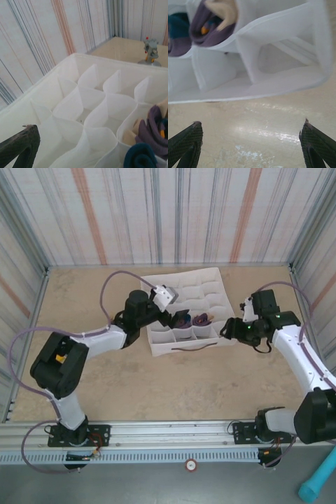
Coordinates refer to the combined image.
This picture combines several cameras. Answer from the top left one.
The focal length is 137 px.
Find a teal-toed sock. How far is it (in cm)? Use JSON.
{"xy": [140, 157], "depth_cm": 14.5}
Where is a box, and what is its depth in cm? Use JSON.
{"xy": [97, 64], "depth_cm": 32.9}
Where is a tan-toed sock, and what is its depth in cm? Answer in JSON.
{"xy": [160, 127], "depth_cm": 18.1}
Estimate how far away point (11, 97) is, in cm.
40.2
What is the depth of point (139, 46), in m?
0.570
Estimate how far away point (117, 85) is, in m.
0.303
